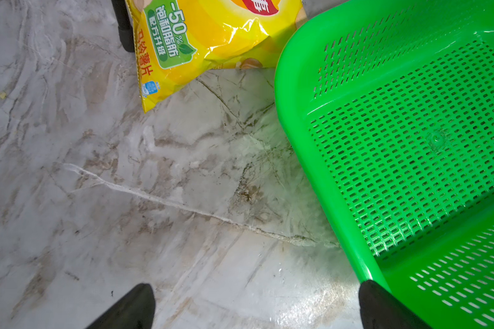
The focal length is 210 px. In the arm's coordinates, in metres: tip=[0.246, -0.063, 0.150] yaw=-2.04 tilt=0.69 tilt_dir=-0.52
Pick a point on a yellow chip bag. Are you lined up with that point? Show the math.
Yellow chip bag: at (209, 21)
Where the gripper would land if lowered vertically: (250, 250)
Gap right in the image ≈ -0.036 m
Gap up in the image ≈ 0.189 m
Image right, in the arm's axes = (cos(yaw), sin(yaw)) = (cos(-2.04), sin(-2.04)) = (-0.452, -0.892)
Image up, in the arm's axes = (-sin(yaw), cos(yaw)) = (0.892, -0.452)
Move = gap right * image right + gap up * image up = -0.036 * (-0.452, -0.892) + 0.189 * (0.892, -0.452) = (0.185, -0.053) m
New position = tip + move = (0.246, -0.063) + (0.185, -0.053) = (0.431, -0.116) m
Distance to move = sqrt(0.185^2 + (-0.053)^2) = 0.192 m
Lined up (within 0.02 m)? 0.192 >= 0.02, so no
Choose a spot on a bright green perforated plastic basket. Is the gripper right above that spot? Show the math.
Bright green perforated plastic basket: at (420, 78)
Where the gripper would land if lowered vertically: (250, 250)
Gap right in the image ≈ 0.210 m
Gap up in the image ≈ 0.191 m
Image right, in the arm's axes = (cos(yaw), sin(yaw)) = (cos(-2.04), sin(-2.04)) = (-0.452, -0.892)
Image up, in the arm's axes = (-sin(yaw), cos(yaw)) = (0.892, -0.452)
Move = gap right * image right + gap up * image up = 0.210 * (-0.452, -0.892) + 0.191 * (0.892, -0.452) = (0.075, -0.274) m
New position = tip + move = (0.246, -0.063) + (0.075, -0.274) = (0.321, -0.337) m
Distance to move = sqrt(0.075^2 + (-0.274)^2) = 0.284 m
Lined up (within 0.02 m)? 0.284 >= 0.02, so no
